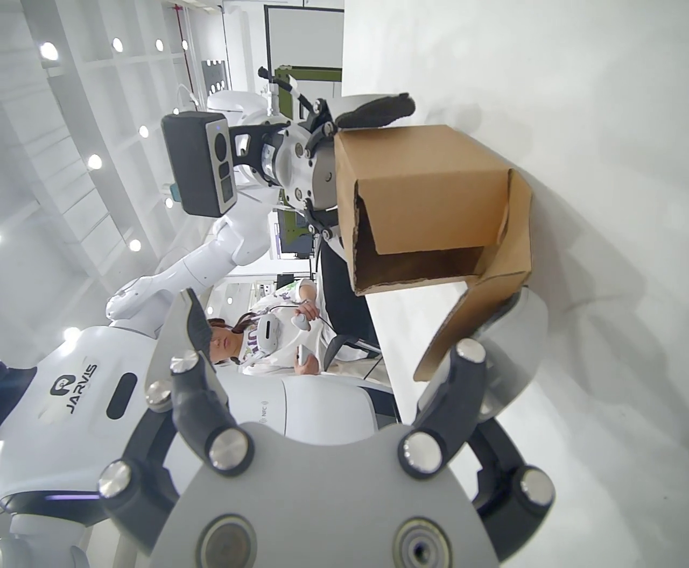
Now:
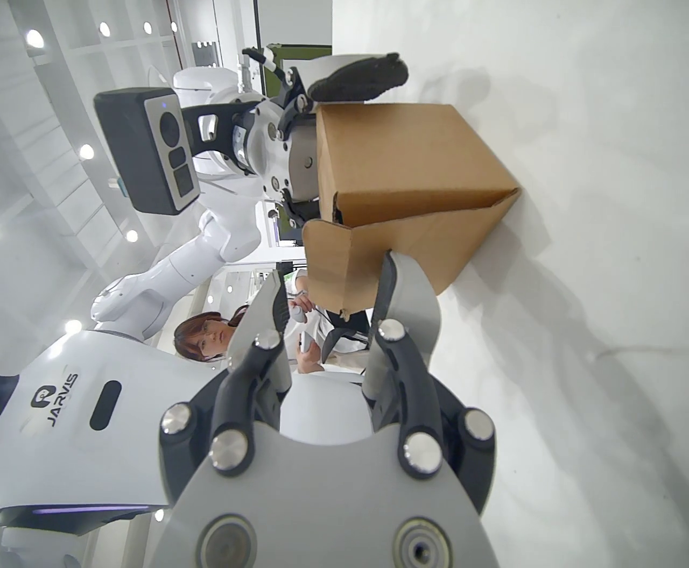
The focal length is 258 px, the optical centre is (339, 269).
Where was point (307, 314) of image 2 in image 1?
[310, 322]
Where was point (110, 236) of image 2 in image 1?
[113, 245]
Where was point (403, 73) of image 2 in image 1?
[411, 107]
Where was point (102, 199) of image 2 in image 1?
[107, 209]
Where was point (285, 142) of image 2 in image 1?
[311, 159]
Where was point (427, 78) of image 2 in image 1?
[431, 109]
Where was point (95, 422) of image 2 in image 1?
[111, 411]
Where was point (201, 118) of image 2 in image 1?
[236, 137]
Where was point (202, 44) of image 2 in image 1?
[211, 62]
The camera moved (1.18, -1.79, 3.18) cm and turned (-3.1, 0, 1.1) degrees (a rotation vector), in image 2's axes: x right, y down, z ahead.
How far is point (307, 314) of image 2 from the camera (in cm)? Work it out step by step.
In image 1: (310, 322)
Lens distortion: small
Corrected for the turn = (310, 322) rotated by (3.1, 0, -1.1) degrees = (311, 308)
Disparity in y = 308 - 314 = -6 px, too small to triangulate
Depth by eye ≈ 96.1 cm
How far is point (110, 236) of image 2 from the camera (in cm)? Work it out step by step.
In image 1: (113, 245)
Lens distortion: too large to triangulate
Depth by eye ≈ 430.5 cm
